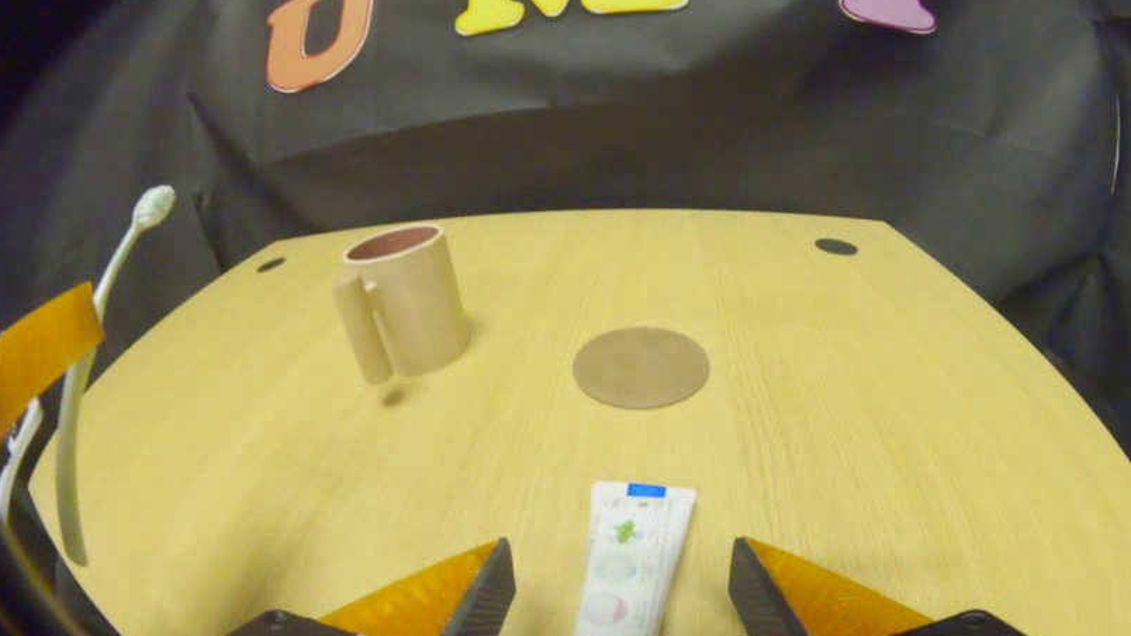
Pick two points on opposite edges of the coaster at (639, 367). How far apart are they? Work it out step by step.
Physical span ≈ 8.5 cm
Edges: (573, 367), (709, 367)
Span in the image = 709 - 573 = 136 px
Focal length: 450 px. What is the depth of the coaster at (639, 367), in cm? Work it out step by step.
Depth = focal length · physical span / span in the image = 450 · 8.5 / 136 = 28.1 cm
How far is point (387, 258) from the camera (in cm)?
23.3
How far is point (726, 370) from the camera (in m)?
0.274
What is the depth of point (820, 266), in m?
0.412
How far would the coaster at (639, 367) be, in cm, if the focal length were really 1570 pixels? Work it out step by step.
Depth = focal length · physical span / span in the image = 1570 · 8.5 / 136 = 98.1 cm
